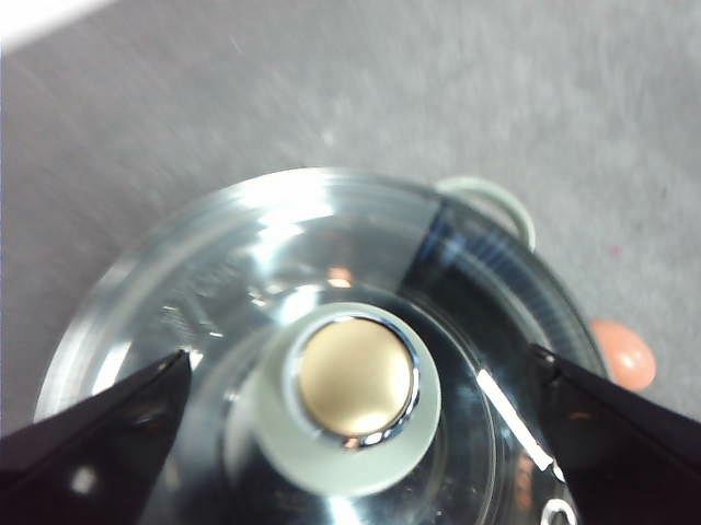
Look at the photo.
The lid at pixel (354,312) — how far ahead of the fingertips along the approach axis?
Looks like 4.9 centimetres.

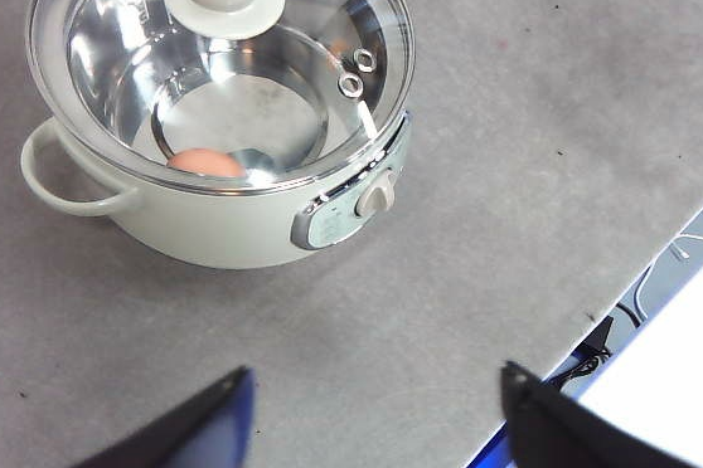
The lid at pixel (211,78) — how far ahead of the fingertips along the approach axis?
Looks like 39.9 centimetres.

